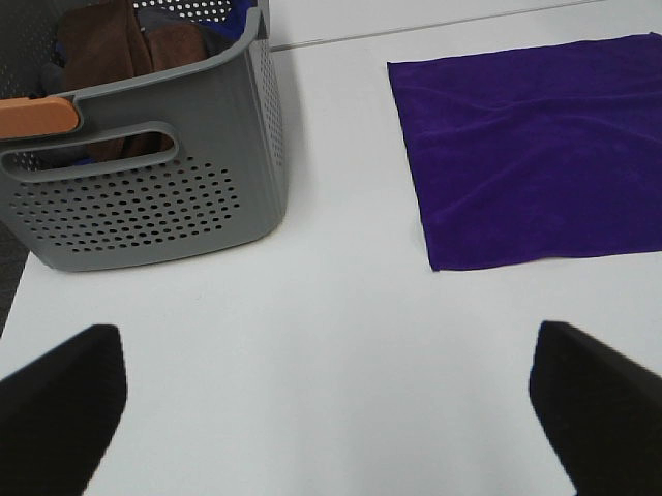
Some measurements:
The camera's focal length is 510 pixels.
the depth at the spot at pixel <43, 172>? Use cm.
Maybe 37.0 centimeters.

what is the distance from camera to the spot at pixel <599, 72> minus the distance to the spot at pixel <245, 255>
Use cm.
10.8 centimeters behind.

How far is the orange strip at <36, 116> to the spot at pixel <43, 172>? Use cm.
Around 5.9 centimeters.

